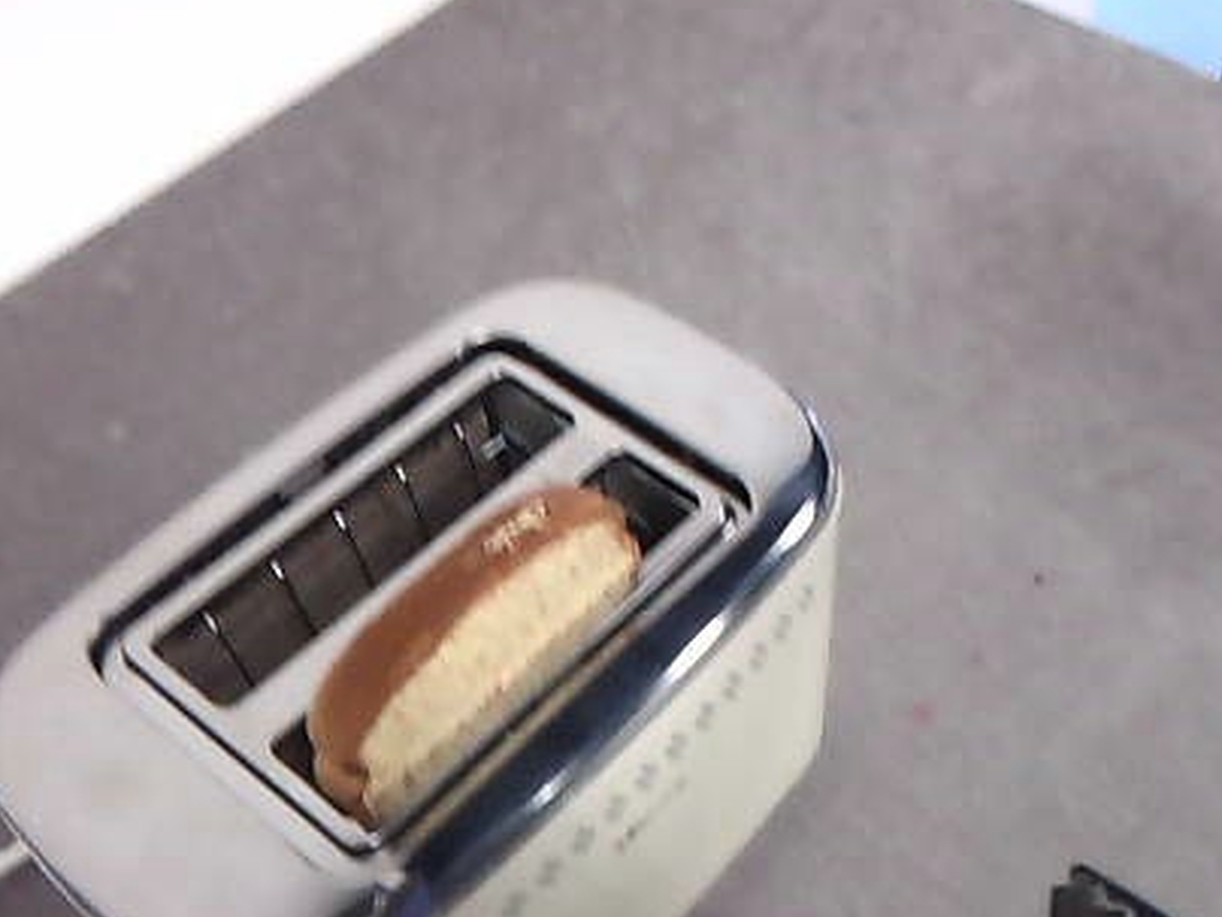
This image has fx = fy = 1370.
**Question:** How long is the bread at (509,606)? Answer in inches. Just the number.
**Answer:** 4.2

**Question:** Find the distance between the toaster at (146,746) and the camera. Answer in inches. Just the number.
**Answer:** 14.8

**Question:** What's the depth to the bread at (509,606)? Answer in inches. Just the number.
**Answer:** 14.0

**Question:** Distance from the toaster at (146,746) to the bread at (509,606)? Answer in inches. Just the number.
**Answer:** 4.4

